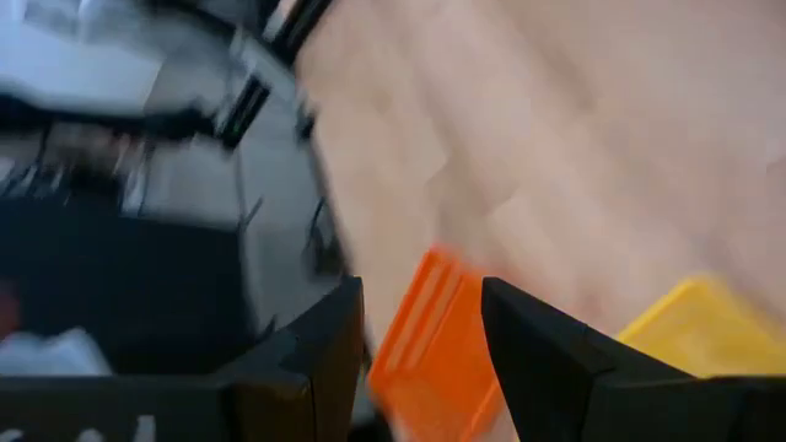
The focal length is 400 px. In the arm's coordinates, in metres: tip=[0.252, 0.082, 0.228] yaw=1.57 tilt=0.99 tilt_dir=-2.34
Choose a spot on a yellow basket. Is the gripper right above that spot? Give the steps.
Yellow basket: pixel (703, 332)
Spot straight below the gripper: (639, 312)
Offset right in the picture: about 0.017 m
Offset up in the picture: about -0.011 m
Picture right, in the arm's axes = (cos(yaw), sin(yaw)) = (cos(1.57), sin(1.57)) = (0.001, 1.000)
Picture up, in the arm's axes = (-sin(yaw), cos(yaw)) = (-1.000, 0.001)
Move = offset right * picture right + offset up * picture up = 0.017 * (0.001, 1.000) + (-0.011) * (-1.000, 0.001) = (0.011, 0.017) m
New position = tip + move = (0.252, 0.082) + (0.011, 0.017) = (0.263, 0.099) m
Distance to move = sqrt(0.011^2 + 0.017^2) = 0.02025 m
Lined up (within 0.02 m)? 0.02025 >= 0.02, so no
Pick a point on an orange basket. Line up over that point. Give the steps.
Orange basket: pixel (432, 378)
Spot straight below the gripper: (639, 312)
Offset right in the picture: about -0.210 m
Offset up in the picture: about -0.057 m
Picture right, in the arm's axes = (cos(yaw), sin(yaw)) = (cos(1.57), sin(1.57)) = (0.001, 1.000)
Picture up, in the arm's axes = (-sin(yaw), cos(yaw)) = (-1.000, 0.001)
Move = offset right * picture right + offset up * picture up = -0.210 * (0.001, 1.000) + (-0.057) * (-1.000, 0.001) = (0.057, -0.210) m
New position = tip + move = (0.252, 0.082) + (0.057, -0.210) = (0.309, -0.128) m
Distance to move = sqrt(0.057^2 + (-0.210)^2) = 0.218 m
Already lined up (within 0.02 m)? 0.218 >= 0.02, so no
